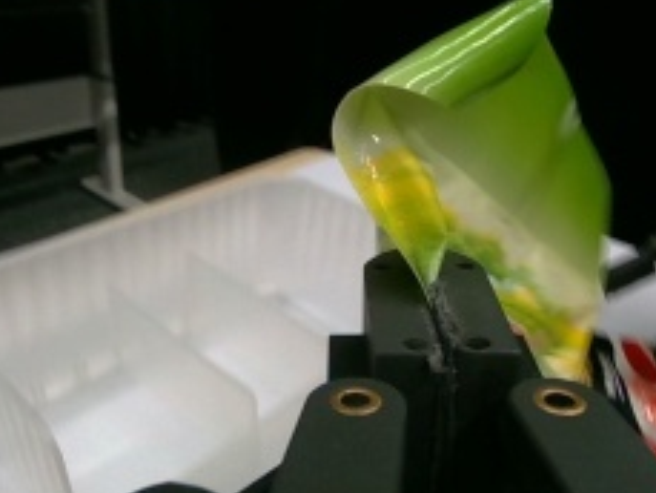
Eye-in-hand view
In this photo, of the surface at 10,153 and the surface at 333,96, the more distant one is the surface at 10,153.
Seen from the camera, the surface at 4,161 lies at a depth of 7 ft.
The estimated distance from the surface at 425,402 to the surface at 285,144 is 6 ft.
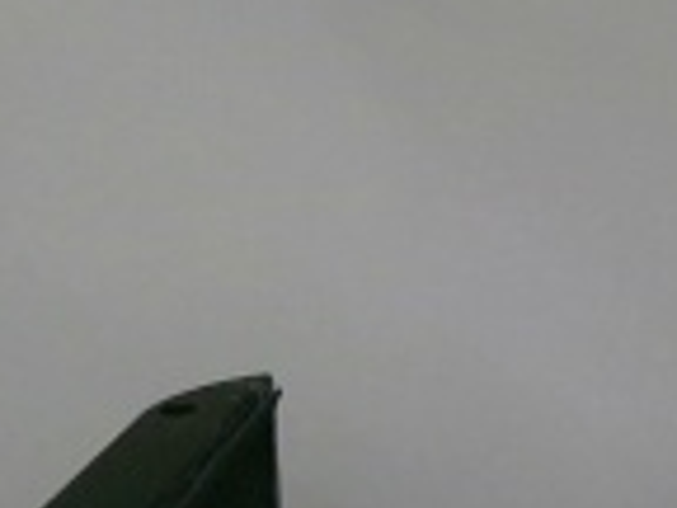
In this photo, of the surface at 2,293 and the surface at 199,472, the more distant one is the surface at 2,293.
